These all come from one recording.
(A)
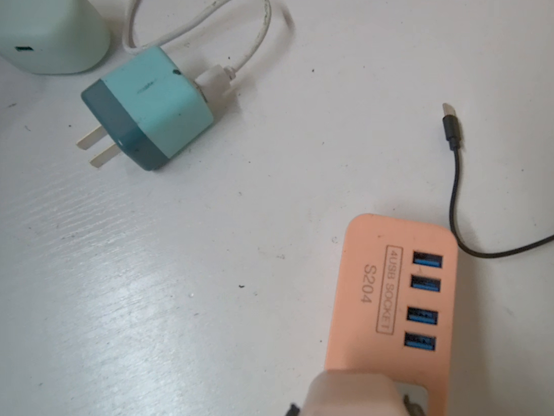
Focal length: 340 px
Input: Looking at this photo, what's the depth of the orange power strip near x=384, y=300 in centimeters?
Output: 13.1 centimeters
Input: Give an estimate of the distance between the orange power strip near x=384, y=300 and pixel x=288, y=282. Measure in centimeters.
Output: 5.5 centimeters
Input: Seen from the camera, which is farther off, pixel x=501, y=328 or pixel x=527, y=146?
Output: Pixel x=527, y=146
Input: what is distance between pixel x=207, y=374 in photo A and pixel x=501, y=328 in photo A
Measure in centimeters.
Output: 14.3 centimeters
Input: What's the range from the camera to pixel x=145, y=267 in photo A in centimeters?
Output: 19.0 centimeters
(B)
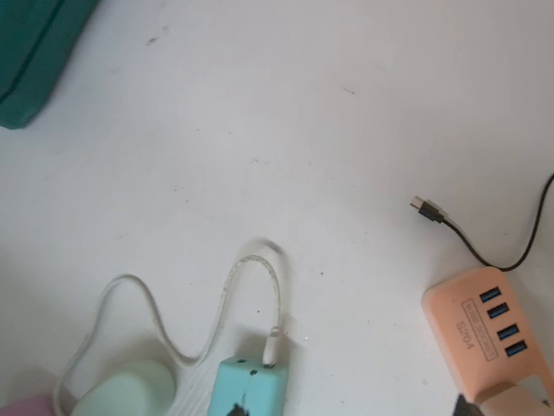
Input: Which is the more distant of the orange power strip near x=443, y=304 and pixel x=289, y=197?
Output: Pixel x=289, y=197
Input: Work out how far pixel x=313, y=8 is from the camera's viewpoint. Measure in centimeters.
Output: 28.7 centimeters
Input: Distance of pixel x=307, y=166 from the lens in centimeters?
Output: 25.8 centimeters
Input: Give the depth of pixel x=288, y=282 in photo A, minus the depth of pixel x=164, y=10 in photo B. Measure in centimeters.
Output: -14.7 centimeters
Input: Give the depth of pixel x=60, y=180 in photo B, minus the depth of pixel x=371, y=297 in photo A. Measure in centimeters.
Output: 17.3 centimeters
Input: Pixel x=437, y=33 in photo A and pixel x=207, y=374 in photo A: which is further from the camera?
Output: Pixel x=437, y=33 in photo A
